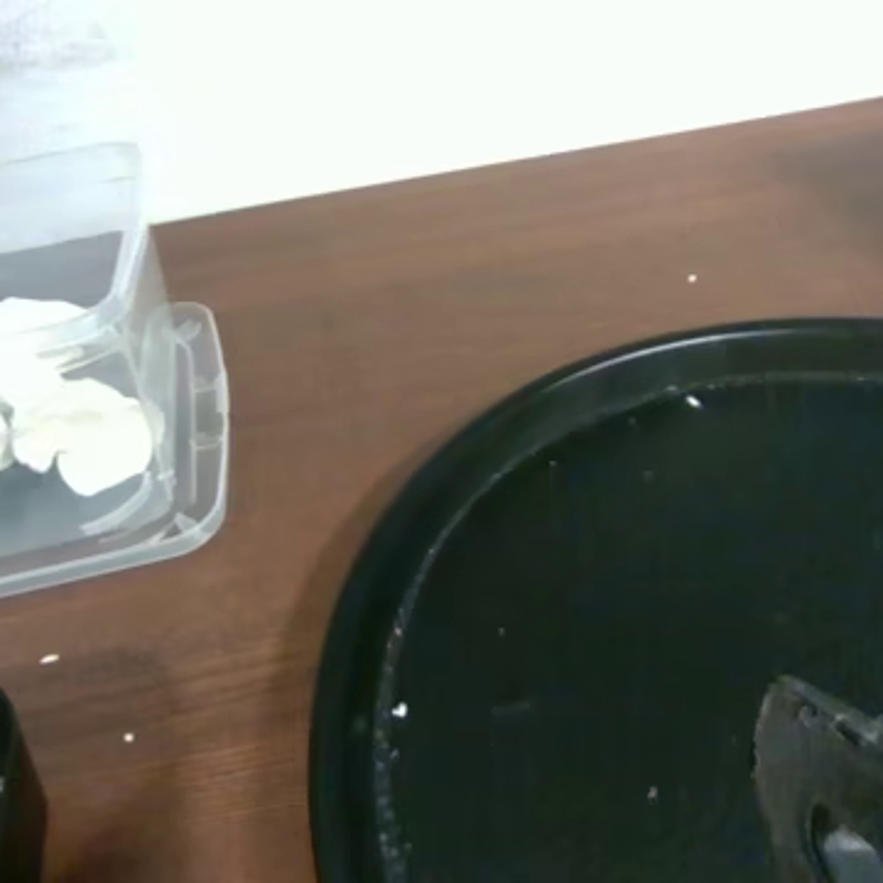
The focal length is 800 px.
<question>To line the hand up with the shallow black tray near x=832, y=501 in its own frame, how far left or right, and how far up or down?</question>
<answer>Right 16.9 centimeters / down 7.5 centimeters</answer>
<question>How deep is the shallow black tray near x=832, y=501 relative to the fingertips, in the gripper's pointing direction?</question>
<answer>18.1 centimeters</answer>
